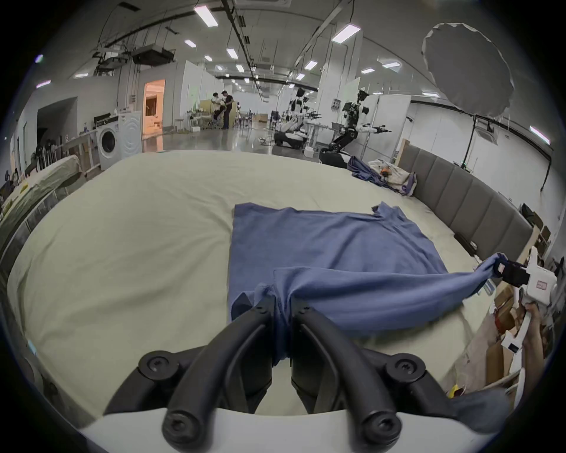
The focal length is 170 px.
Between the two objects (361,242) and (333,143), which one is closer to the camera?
(361,242)

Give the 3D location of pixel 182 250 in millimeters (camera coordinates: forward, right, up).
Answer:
(276, -188, -43)

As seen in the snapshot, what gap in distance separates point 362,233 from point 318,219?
127 mm

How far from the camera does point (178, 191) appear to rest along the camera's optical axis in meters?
0.447

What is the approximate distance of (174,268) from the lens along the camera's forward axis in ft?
0.789

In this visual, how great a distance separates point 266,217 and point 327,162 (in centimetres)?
244.8

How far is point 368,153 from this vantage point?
2.947 metres

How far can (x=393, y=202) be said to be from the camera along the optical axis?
73.3 centimetres

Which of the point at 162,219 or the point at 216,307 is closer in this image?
the point at 216,307

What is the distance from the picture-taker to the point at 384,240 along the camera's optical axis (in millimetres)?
416

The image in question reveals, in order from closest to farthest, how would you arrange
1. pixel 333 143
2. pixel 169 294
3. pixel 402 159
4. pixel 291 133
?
pixel 169 294 → pixel 402 159 → pixel 333 143 → pixel 291 133

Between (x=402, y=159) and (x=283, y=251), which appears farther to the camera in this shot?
(x=402, y=159)

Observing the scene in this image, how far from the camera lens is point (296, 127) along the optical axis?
3714mm

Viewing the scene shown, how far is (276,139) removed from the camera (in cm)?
373.0

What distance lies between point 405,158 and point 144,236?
59.68 inches

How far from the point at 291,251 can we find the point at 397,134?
2978mm

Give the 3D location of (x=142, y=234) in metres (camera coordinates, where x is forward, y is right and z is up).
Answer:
(0.280, -0.306, -0.015)

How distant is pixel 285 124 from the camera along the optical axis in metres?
3.541

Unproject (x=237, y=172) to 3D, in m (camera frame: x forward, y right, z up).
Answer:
(0.643, -0.188, 0.225)

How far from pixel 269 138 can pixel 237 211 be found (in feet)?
14.768

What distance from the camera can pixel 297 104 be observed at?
318.1 centimetres

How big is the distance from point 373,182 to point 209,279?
1056 millimetres

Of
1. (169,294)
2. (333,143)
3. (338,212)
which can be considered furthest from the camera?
(333,143)
